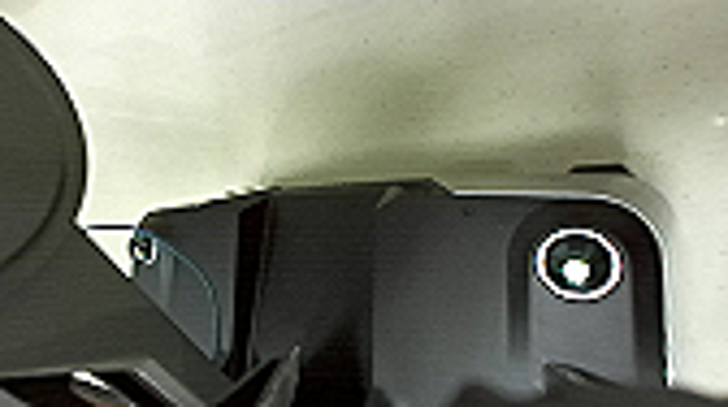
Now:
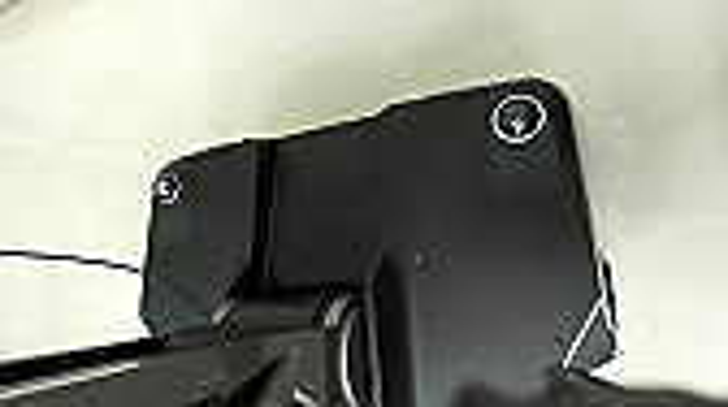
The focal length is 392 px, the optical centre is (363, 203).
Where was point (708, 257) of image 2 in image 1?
out of view
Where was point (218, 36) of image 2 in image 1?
[222, 23]
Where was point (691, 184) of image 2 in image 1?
out of view
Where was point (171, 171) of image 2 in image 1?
[147, 227]
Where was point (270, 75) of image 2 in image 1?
[278, 77]
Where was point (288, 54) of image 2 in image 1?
[298, 52]
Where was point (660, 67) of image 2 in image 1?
out of view
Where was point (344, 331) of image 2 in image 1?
out of view
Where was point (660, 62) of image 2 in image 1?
out of view
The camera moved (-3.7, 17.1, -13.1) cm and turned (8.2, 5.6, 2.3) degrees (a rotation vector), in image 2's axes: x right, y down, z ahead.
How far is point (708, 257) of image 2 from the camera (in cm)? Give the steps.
In image 1: out of view, so can't triangulate
Estimated depth ≈ 57.3 cm
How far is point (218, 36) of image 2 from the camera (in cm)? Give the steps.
In image 1: (222, 23)
Lens distortion: small
Corrected for the turn = (222, 23) rotated by (-8.2, -5.6, -2.3) degrees = (180, 88)
Disparity in y = 88 - 36 = 52 px
Pixels from centre = 88 - 203 = -115 px
Depth = (focal length · move down - pixels from centre · move ahead) / disparity = (392 · 17.1 - (-115) · (-13.1)) / 52 = (6703.2 - 1506.5) / 52 = 5196.7 / 52 = 99.9 cm
